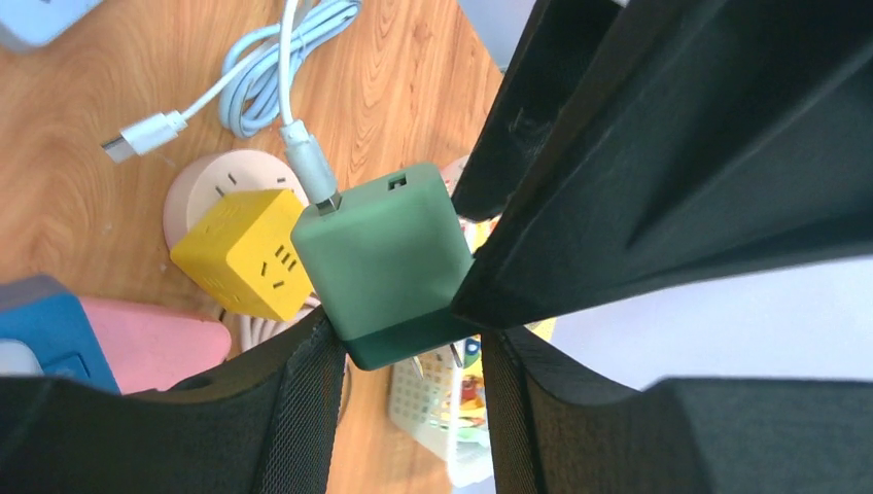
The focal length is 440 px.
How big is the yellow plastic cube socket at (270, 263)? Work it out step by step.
True size ≈ 8.0 cm
Edge pixels: (212, 208), (306, 296)
Size in the image = √((306 - 212)² + (296 - 208)²) = 129 px
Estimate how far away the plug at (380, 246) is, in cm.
11.4
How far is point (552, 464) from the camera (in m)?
0.059
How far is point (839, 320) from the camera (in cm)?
48.7
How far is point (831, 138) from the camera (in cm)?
6.4
